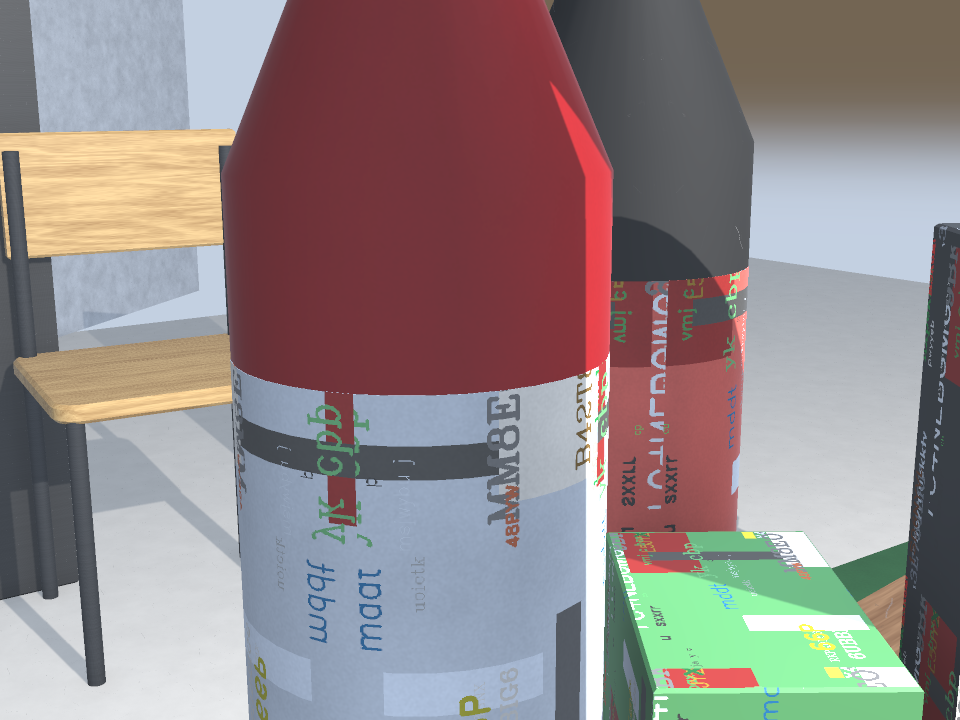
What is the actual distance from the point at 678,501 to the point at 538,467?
13.3cm

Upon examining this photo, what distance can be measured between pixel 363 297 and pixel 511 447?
37 mm

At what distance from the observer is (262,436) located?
21.6 centimetres

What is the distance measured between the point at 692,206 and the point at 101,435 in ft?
10.23

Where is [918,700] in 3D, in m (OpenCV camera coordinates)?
(0.090, 0.070, 0.242)

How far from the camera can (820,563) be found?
12.03 inches

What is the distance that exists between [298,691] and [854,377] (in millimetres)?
3834

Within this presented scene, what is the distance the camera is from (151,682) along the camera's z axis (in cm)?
187.1

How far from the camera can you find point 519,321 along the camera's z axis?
204 millimetres

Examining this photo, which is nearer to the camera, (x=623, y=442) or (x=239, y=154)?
(x=239, y=154)

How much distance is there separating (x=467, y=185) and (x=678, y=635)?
0.12m

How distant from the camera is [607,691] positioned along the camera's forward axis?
0.33 m

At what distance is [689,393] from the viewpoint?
0.33 meters

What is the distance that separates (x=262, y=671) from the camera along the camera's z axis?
0.23 m

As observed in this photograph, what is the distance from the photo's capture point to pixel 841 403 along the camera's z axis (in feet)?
11.56

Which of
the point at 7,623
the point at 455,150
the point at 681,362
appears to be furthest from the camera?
the point at 7,623

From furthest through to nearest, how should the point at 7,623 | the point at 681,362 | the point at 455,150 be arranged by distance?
the point at 7,623
the point at 681,362
the point at 455,150

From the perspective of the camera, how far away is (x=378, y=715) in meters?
0.22

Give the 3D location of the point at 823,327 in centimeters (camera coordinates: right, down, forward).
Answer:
(136.3, -12.9, 465.7)

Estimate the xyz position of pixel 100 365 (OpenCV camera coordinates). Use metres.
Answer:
(-0.652, 0.009, 2.016)

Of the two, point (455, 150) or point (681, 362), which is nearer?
point (455, 150)

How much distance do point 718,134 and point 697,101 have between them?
0.035ft

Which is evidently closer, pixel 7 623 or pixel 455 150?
pixel 455 150
